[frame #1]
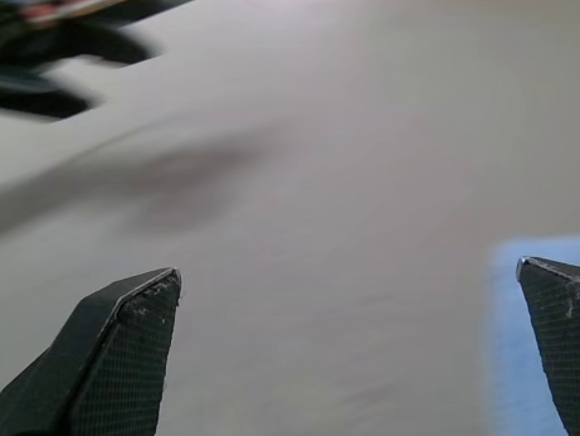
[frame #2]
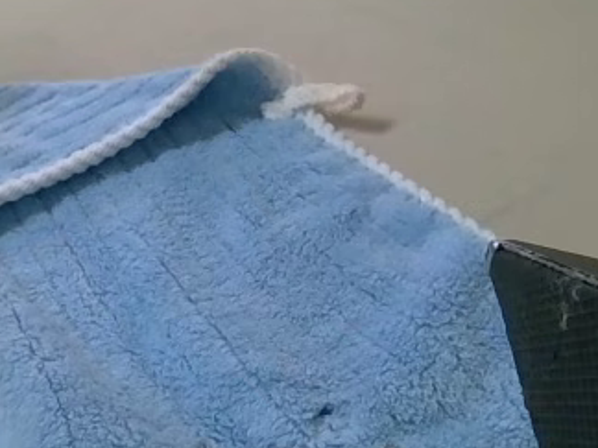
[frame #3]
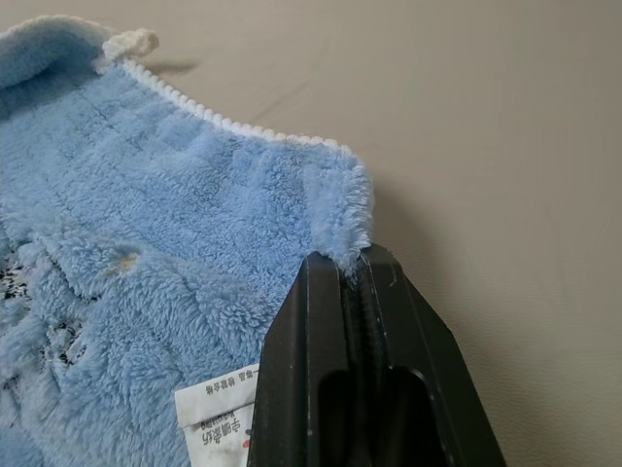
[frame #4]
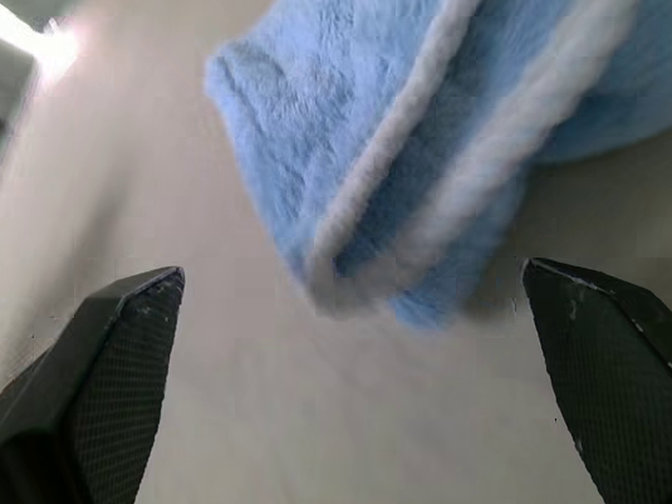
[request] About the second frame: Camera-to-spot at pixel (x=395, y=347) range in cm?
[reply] 18.7
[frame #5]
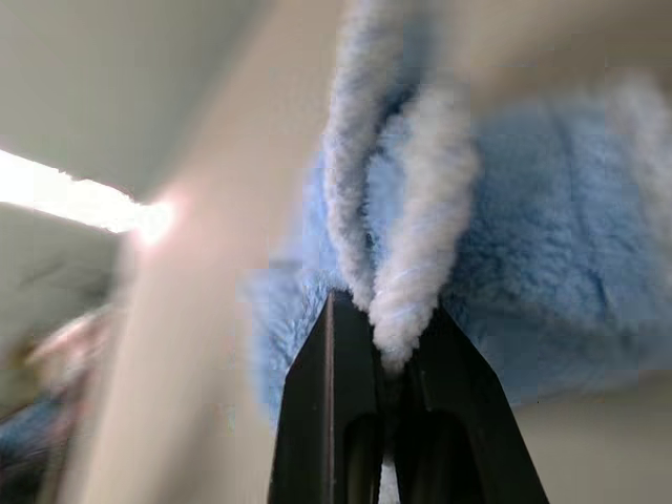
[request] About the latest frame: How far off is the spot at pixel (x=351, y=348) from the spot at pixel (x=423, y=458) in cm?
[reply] 1.9
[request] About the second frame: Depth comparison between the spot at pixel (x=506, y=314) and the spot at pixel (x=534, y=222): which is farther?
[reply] spot at pixel (x=534, y=222)
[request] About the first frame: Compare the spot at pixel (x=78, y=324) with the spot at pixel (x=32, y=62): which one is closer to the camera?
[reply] spot at pixel (x=78, y=324)
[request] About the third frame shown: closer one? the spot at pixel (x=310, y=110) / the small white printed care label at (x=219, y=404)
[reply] small white printed care label at (x=219, y=404)
